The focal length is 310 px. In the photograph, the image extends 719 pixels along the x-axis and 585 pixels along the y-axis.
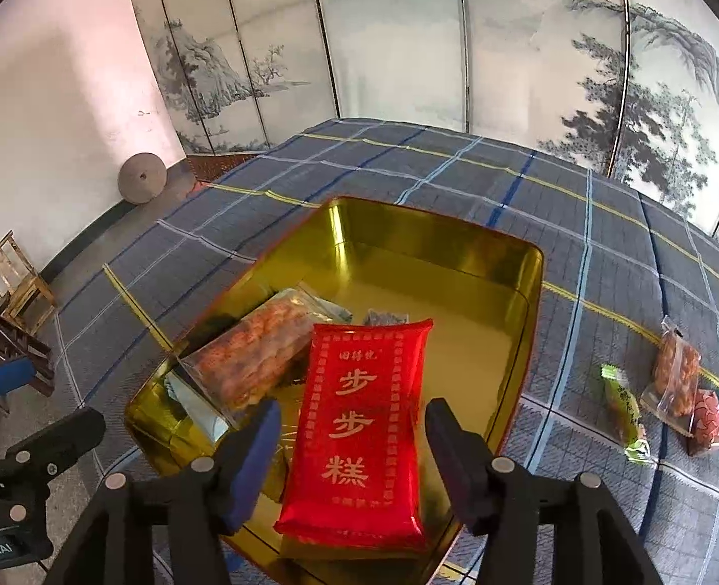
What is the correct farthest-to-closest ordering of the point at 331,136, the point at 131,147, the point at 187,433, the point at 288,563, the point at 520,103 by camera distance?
the point at 131,147
the point at 520,103
the point at 331,136
the point at 187,433
the point at 288,563

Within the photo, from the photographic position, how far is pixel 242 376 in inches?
5.43

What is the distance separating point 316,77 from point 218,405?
4.169 ft

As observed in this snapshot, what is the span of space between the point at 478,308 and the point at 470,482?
171 millimetres

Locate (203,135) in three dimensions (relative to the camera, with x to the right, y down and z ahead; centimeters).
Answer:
(-95.8, -100.6, 161.8)

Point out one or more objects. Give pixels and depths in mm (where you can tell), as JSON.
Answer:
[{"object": "green packet", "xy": [622, 416]}, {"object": "red cake packet", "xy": [363, 426], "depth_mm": 118}, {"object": "gold tin", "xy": [460, 252], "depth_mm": 233}, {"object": "folding screen", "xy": [408, 43]}]

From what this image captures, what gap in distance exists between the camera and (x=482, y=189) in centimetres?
34.8

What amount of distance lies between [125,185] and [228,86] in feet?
5.259

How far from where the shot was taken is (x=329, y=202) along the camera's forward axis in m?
0.251

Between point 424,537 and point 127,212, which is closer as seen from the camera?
point 424,537

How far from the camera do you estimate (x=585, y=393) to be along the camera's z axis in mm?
160

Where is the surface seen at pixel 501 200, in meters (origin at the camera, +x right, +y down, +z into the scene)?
(0.165, -0.111, 0.330)

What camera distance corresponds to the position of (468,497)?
0.063 m

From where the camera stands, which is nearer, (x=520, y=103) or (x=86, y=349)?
(x=86, y=349)

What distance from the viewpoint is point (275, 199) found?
0.378m

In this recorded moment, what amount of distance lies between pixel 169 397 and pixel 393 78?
3.698ft

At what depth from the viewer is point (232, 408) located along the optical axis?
131 mm

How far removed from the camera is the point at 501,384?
17.6cm
